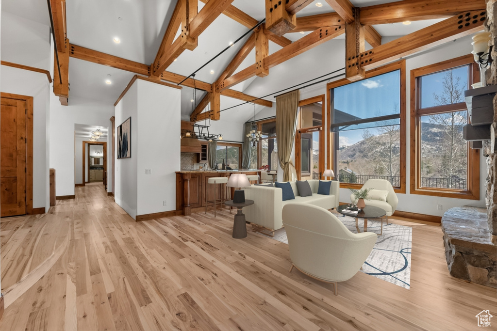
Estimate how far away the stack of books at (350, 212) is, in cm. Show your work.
Opposite edges: (341, 212), (358, 213)
Physical size ≈ 28.8 cm
Apparent size = sqrt((358 - 341)^2 + (213 - 212)^2) = 17 px
Focal length ≈ 210 px
Depth = focal length * physical size / apparent size = 210 * 28.8 / 17 = 355.8 cm
